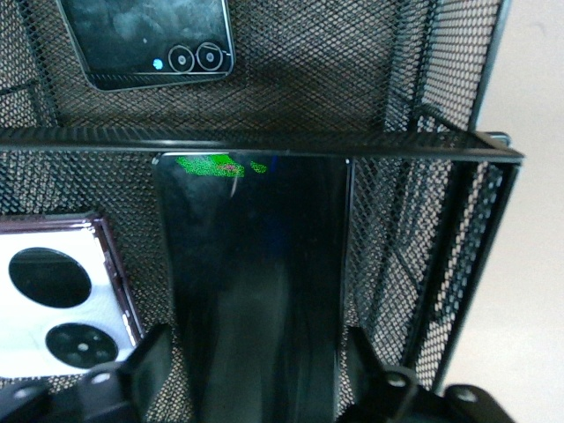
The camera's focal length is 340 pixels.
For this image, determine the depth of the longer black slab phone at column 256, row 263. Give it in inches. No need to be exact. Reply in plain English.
The camera is separated from the longer black slab phone at column 256, row 263 by 6 inches.
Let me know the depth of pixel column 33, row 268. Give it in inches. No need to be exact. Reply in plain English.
Pixel column 33, row 268 appears at a camera distance of 5 inches.
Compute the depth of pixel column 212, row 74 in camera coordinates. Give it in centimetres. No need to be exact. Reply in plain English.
In camera coordinates, pixel column 212, row 74 has a depth of 16 centimetres.
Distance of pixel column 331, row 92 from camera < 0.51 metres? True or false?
true
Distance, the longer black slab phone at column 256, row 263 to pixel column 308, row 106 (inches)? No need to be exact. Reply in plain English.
The longer black slab phone at column 256, row 263 and pixel column 308, row 106 are 5 inches apart.
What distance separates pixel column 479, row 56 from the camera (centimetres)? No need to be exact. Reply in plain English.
The camera is separated from pixel column 479, row 56 by 12 centimetres.
